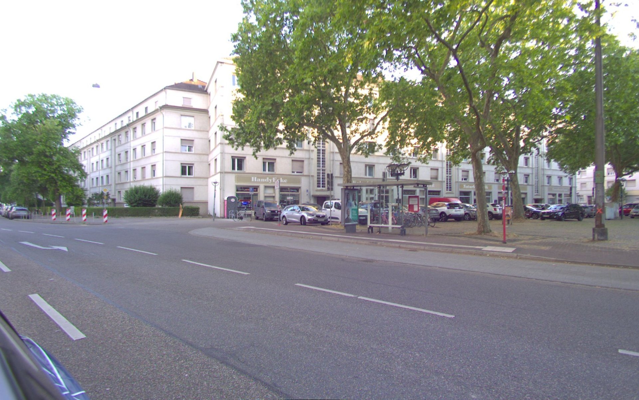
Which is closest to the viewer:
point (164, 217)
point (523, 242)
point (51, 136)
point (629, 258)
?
point (629, 258)

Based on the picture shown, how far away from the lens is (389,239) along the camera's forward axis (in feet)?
47.6

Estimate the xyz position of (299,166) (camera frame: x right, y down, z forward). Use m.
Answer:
(-1.85, -3.81, 39.80)

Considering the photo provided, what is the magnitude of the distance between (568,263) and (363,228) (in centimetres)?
1223

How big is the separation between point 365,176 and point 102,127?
50406mm

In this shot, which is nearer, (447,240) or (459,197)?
(447,240)

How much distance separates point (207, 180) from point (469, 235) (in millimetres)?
35527

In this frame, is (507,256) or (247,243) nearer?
(507,256)

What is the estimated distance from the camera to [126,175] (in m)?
52.6

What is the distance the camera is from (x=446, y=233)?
55.8 ft

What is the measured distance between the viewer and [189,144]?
141ft

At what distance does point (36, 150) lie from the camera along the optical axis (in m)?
45.5

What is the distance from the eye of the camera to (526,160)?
59.1 m

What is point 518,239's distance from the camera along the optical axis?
13456 mm

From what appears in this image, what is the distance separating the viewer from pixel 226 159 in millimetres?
35893

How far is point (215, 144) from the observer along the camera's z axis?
39166mm

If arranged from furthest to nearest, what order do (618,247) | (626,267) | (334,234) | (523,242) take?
(334,234)
(523,242)
(618,247)
(626,267)

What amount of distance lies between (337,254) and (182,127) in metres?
37.8

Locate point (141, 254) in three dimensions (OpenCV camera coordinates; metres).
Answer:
(-5.50, 1.72, 10.57)

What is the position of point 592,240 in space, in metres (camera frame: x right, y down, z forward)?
(10.69, 1.57, 12.79)

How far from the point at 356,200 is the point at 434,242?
5.37 meters

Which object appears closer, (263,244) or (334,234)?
(263,244)

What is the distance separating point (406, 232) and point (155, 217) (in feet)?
94.4
